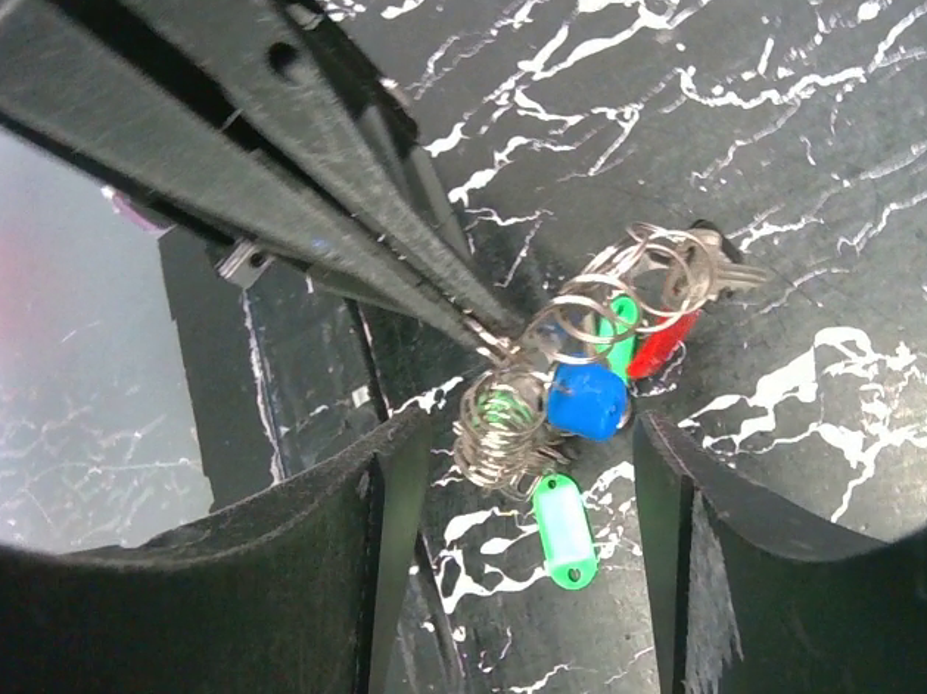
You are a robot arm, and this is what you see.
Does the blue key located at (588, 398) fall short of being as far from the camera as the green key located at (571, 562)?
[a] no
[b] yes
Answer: [b]
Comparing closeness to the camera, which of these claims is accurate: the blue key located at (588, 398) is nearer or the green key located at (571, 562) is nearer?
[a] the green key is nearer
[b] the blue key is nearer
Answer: [b]
